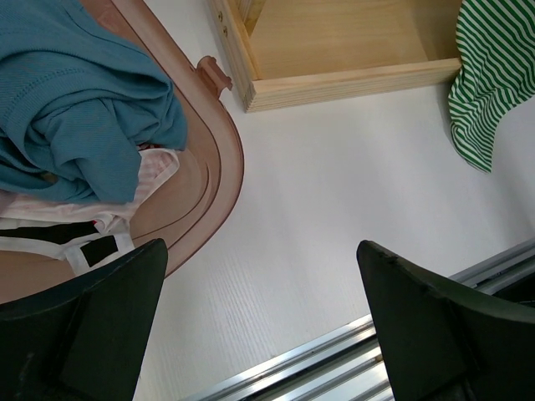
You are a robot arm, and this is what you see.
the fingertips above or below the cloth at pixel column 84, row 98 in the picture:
below
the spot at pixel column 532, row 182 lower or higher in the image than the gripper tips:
higher
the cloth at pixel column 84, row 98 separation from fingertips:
0.19 meters
